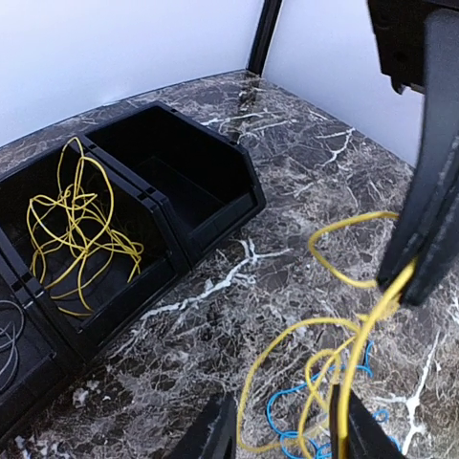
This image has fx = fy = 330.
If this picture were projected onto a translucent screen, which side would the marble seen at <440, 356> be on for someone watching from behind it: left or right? Left.
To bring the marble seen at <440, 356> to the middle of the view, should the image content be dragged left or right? Left.
